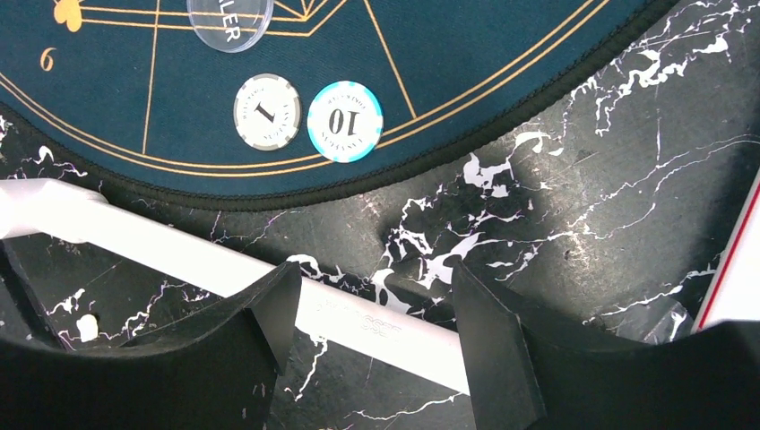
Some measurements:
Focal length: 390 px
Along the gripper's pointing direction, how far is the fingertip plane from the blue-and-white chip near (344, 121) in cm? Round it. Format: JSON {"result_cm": 8}
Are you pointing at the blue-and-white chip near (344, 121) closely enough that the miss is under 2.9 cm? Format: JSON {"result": true}
